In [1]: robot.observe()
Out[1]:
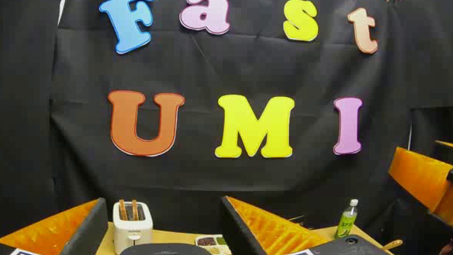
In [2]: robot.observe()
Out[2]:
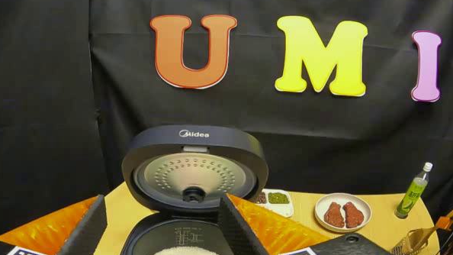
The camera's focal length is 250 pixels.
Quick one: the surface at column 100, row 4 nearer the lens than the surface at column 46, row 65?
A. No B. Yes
A. No
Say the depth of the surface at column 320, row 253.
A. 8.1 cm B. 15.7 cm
A. 8.1 cm
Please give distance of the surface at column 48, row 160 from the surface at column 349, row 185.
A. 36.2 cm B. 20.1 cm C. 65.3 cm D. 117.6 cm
D. 117.6 cm
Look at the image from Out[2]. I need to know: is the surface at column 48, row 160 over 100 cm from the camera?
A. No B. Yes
A. No
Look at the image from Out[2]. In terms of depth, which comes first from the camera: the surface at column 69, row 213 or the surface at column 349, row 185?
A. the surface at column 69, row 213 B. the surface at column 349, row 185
A. the surface at column 69, row 213
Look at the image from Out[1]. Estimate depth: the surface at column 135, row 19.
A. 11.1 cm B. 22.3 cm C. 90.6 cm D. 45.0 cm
C. 90.6 cm
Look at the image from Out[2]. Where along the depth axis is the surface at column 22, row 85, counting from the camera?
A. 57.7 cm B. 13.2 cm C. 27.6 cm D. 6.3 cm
A. 57.7 cm
